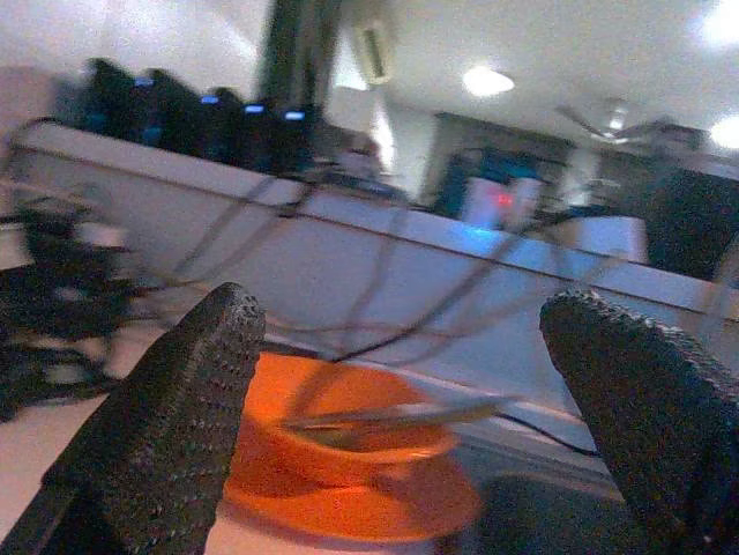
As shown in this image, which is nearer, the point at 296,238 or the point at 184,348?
the point at 184,348

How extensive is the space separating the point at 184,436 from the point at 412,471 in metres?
0.380

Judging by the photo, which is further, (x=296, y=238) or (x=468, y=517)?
(x=296, y=238)

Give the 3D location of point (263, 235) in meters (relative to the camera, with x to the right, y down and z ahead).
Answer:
(-0.136, -0.052, 0.582)

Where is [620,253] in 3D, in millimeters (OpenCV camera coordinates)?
(268, -25, 503)

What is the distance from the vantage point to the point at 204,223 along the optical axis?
0.594 metres

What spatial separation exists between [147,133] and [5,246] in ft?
0.753

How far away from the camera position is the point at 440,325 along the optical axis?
566 millimetres

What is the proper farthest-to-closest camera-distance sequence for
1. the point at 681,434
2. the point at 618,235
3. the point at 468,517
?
1. the point at 618,235
2. the point at 468,517
3. the point at 681,434

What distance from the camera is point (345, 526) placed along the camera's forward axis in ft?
1.026

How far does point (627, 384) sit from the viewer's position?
7.6cm

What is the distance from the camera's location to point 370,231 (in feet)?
1.837

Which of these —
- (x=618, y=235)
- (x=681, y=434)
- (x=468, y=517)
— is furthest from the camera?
(x=618, y=235)

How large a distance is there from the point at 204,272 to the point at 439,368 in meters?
0.321

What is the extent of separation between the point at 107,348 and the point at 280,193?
0.260 m

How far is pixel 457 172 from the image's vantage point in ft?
1.974

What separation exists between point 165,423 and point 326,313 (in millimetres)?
519

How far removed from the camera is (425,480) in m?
0.396

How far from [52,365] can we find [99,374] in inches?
1.54

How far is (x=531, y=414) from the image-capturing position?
0.567m

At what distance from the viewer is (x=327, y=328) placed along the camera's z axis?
578 millimetres

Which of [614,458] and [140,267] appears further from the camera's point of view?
[140,267]

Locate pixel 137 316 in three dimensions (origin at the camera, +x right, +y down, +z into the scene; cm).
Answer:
(-30.0, 5.0, 59.2)
